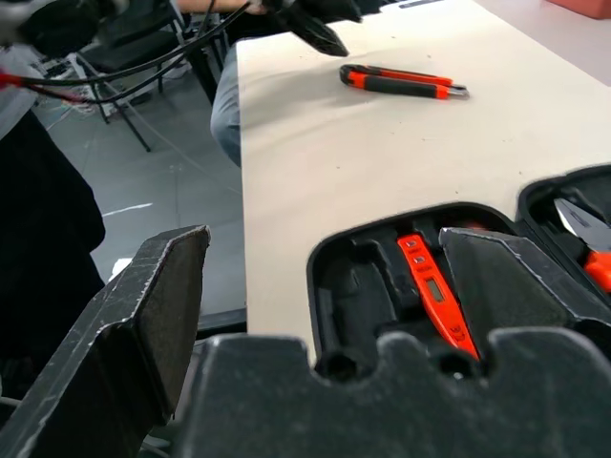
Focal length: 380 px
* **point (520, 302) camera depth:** 2.7in
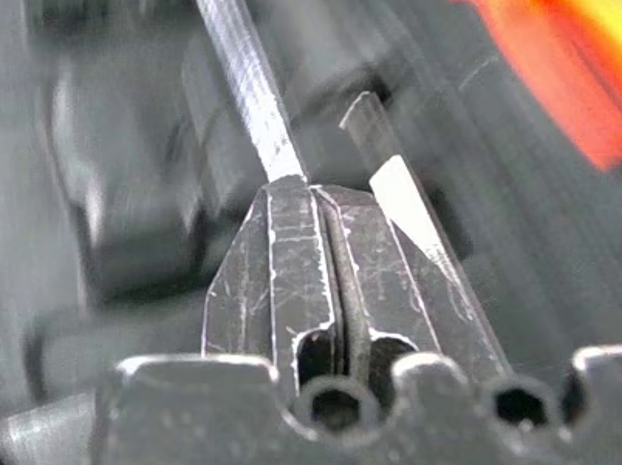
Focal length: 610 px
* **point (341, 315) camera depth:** 2.8in
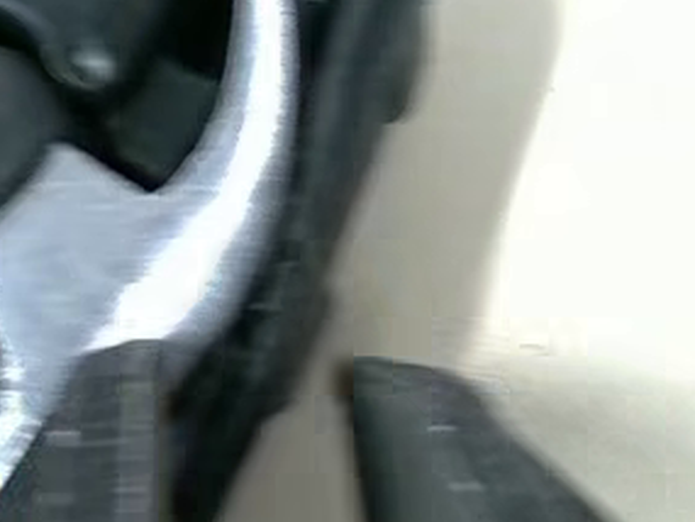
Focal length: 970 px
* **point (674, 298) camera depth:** 4.7in
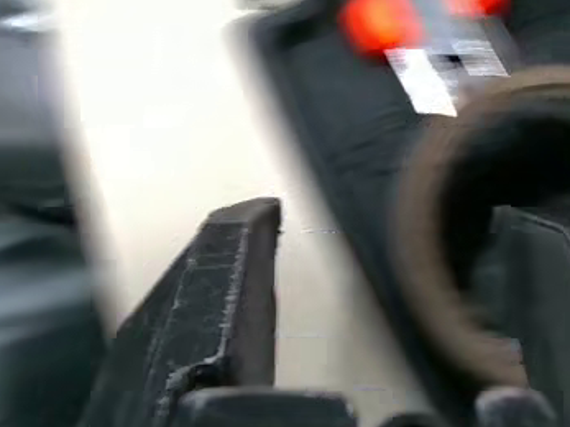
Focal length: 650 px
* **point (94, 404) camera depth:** 2.7in
